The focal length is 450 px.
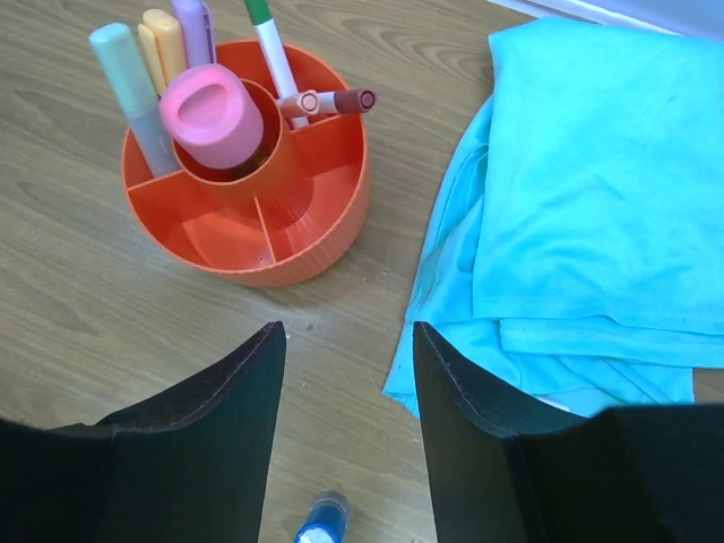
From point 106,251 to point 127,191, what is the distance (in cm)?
12.3

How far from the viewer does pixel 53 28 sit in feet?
1.312

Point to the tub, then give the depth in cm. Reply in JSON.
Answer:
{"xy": [250, 182], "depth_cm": 23.9}

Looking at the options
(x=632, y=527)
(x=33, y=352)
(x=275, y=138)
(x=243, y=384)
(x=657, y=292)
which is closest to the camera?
(x=632, y=527)

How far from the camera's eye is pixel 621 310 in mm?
307

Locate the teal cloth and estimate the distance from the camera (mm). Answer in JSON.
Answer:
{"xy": [588, 204], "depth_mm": 321}

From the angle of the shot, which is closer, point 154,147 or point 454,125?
point 154,147

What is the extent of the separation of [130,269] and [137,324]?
0.146 ft

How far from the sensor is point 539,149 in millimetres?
325

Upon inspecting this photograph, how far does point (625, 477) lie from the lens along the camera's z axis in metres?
0.034

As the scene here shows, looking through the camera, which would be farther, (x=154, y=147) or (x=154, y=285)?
(x=154, y=285)

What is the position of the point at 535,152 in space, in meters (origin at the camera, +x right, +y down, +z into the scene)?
(0.125, -0.089, 0.325)

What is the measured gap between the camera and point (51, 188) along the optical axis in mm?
372

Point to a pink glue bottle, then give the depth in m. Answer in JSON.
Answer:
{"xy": [212, 108], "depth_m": 0.202}

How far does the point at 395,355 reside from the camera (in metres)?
0.330

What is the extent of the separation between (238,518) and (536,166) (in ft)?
1.004

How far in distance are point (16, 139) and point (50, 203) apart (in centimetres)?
7.0

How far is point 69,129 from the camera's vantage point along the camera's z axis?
38.1 cm

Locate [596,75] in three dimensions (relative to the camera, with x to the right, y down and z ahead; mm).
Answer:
(175, -150, 332)

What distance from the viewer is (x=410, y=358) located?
1.042ft
